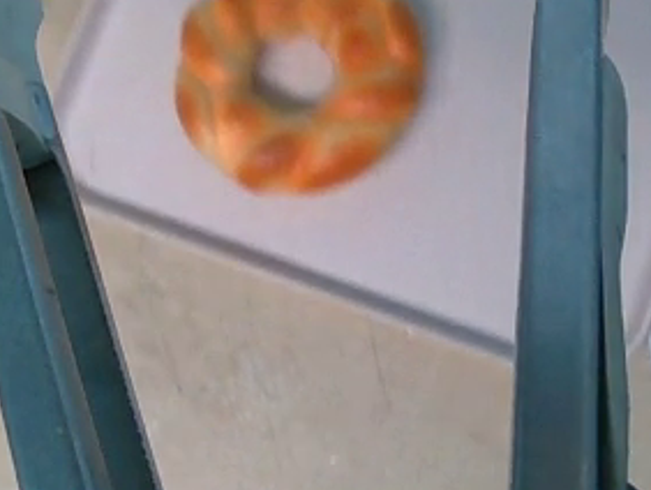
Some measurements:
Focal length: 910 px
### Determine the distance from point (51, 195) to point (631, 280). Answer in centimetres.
30.2 centimetres

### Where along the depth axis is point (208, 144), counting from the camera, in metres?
0.372 metres

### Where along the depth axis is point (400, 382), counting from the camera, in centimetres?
37.1 centimetres

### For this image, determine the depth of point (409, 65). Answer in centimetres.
36.7 centimetres

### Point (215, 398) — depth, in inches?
15.0 inches

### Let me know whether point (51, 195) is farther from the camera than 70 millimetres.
Yep

